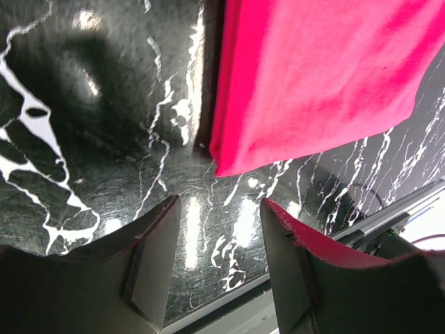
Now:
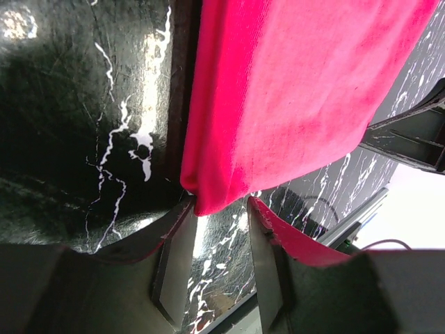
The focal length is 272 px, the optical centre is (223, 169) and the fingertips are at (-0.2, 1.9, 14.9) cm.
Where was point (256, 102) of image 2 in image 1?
[275, 82]
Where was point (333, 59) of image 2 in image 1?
[354, 41]
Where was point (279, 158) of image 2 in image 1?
[299, 132]
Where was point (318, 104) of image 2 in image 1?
[339, 84]
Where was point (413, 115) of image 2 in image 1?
out of view
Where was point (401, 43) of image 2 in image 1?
[439, 20]
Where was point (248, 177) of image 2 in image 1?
[268, 147]
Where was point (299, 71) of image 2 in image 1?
[318, 53]
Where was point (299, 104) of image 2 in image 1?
[319, 83]
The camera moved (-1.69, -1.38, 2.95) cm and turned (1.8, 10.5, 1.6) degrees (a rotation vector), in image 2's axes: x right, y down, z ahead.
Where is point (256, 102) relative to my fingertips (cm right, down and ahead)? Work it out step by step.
Same point in image 1: (275, 82)
Lens distortion: small
Without the rotation = (275, 82) rotated by (-1.8, -10.5, -1.6) degrees = (222, 92)
Shift in x = 222 - 256 = -34 px
Pixels from centre = 222 - 223 = -1 px
Depth = (focal length * move right - pixels from centre * move ahead) / shift = (272 * (-1.69) - (-1) * 2.95) / (-34) = (-459.68 - (-2.95)) / (-34) = -456.73 / (-34) = 13.4 cm
Right of the camera = (x - centre x) * depth / focal length = (256 - 223) * 13.4 / 272 = 1.6 cm
Down from the camera = (y - centre y) * depth / focal length = (102 - 169) * 13.4 / 272 = -3.3 cm
Offset = (right, down, depth) - fingertips = (1.6, -3.3, 13.4) - (-0.2, 1.9, 14.9) = (1.8, -5.2, -1.5) cm
Between the fingers? no
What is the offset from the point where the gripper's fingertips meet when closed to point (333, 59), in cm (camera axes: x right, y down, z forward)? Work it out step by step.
Same point in image 1: (354, 41)
Lens distortion: small
Without the rotation = (354, 41) rotated by (-1.8, -10.5, -1.6) degrees = (293, 57)
Shift in x = 293 - 333 = -40 px
Pixels from centre = 293 - 223 = 70 px
Depth = (focal length * move right - pixels from centre * move ahead) / shift = (272 * (-1.69) - 70 * 2.95) / (-40) = (-459.68 - 206.5) / (-40) = -666.18 / (-40) = 16.7 cm
Right of the camera = (x - centre x) * depth / focal length = (333 - 223) * 16.7 / 272 = 6.8 cm
Down from the camera = (y - centre y) * depth / focal length = (59 - 169) * 16.7 / 272 = -6.8 cm
Offset = (right, down, depth) - fingertips = (6.8, -6.8, 16.7) - (-0.2, 1.9, 14.9) = (7.0, -8.7, 1.8) cm
Between the fingers? no
